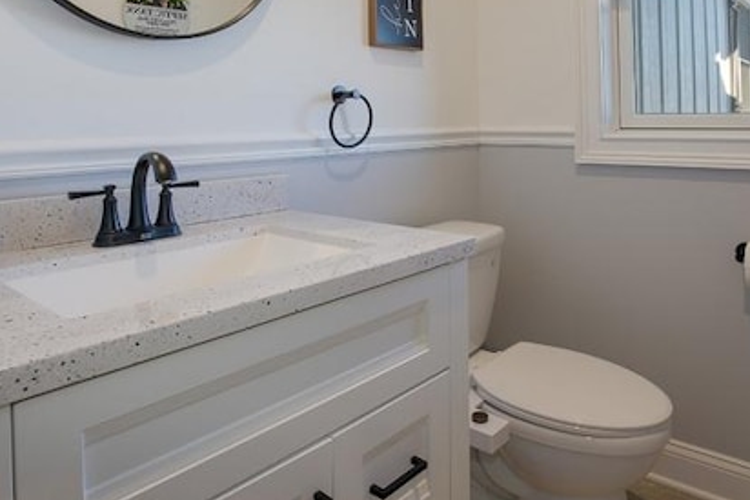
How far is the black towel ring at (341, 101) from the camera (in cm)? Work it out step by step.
Endpoints: (346, 87), (346, 150)
Physical span ≈ 16.7 cm
Span in pixels = 150 − 87 = 63 px
Focal length ≈ 600 px
Distance from the camera = focal length × physical span ÷ span in pixels = 600 × 16.7 ÷ 63 = 159.0 cm
